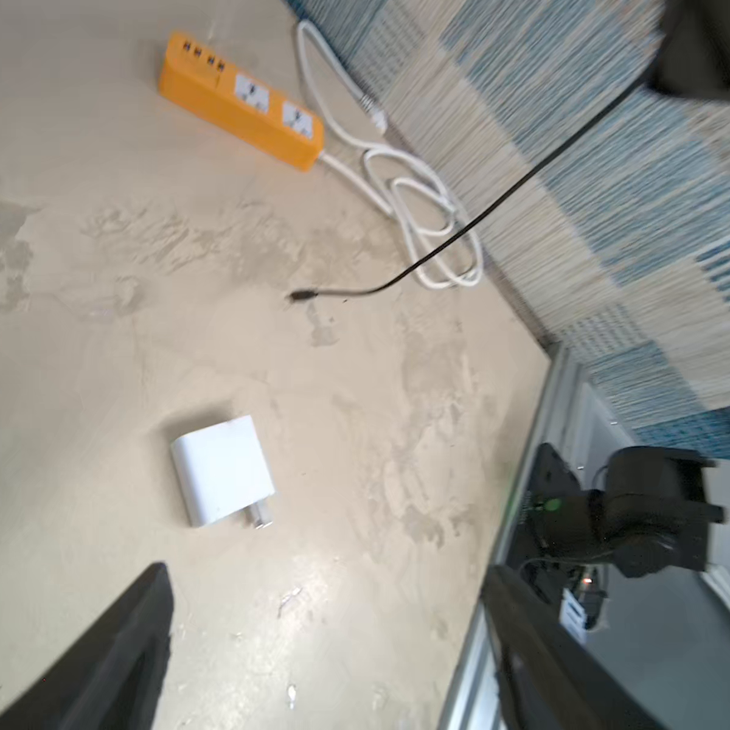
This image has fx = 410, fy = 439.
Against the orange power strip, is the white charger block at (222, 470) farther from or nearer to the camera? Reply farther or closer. closer
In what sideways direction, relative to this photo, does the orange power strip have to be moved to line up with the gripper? right
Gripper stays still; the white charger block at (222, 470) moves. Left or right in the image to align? right
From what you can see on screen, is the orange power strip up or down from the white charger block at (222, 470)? up
